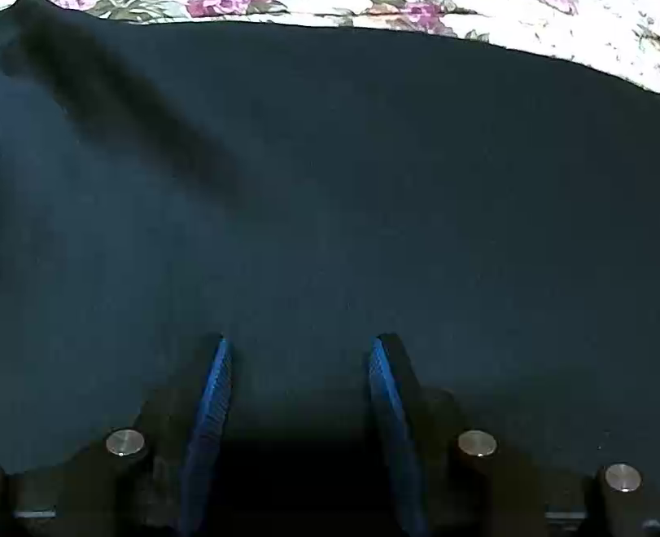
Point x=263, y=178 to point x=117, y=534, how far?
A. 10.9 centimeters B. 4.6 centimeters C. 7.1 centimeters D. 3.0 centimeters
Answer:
A. 10.9 centimeters
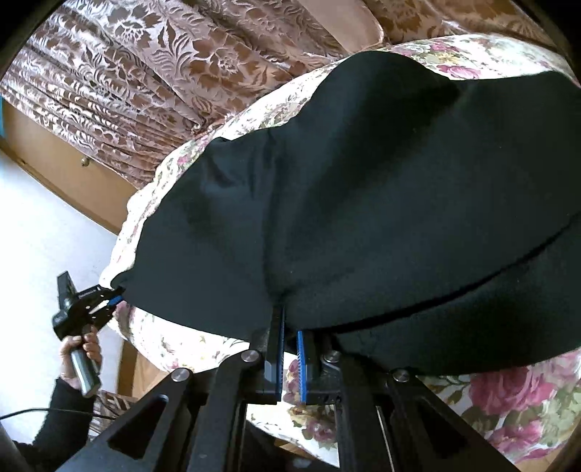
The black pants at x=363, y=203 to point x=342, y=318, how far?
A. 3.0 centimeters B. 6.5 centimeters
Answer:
B. 6.5 centimeters
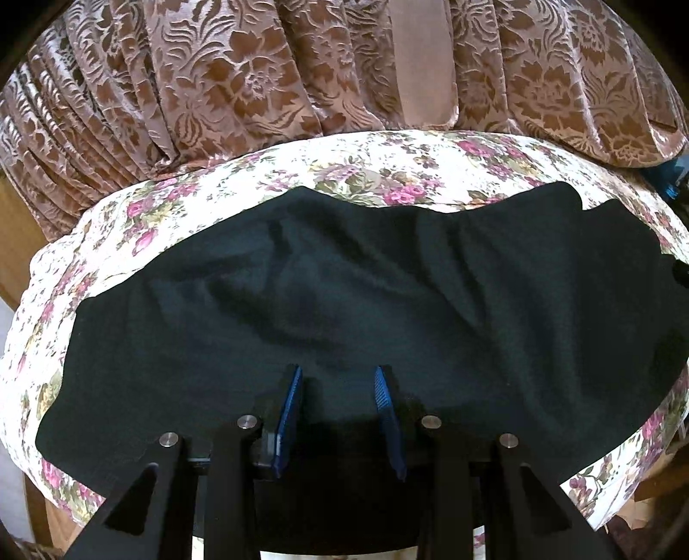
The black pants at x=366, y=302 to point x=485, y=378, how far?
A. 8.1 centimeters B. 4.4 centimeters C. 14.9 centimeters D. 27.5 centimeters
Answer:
A. 8.1 centimeters
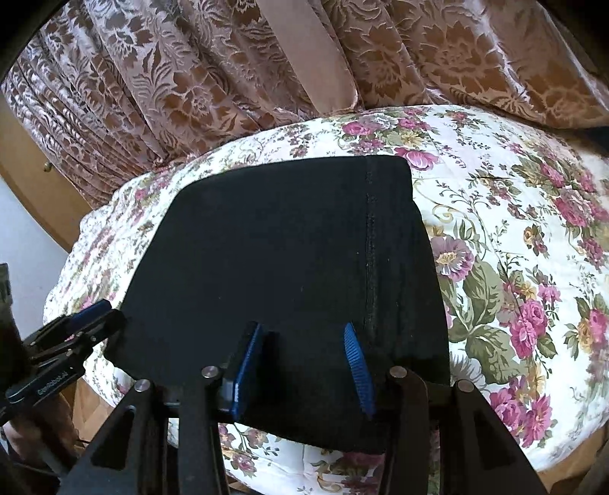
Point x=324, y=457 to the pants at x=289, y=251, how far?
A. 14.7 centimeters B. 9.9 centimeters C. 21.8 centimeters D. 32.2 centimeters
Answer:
A. 14.7 centimeters
